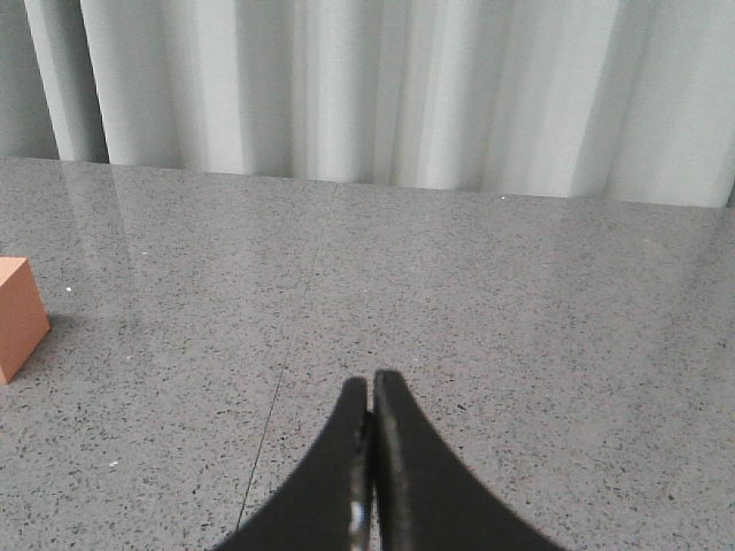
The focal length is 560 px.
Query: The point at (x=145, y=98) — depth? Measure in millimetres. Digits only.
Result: 669
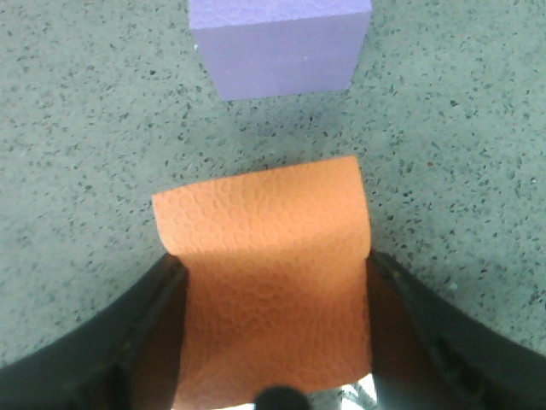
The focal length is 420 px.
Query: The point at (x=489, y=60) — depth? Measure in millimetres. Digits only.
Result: 196
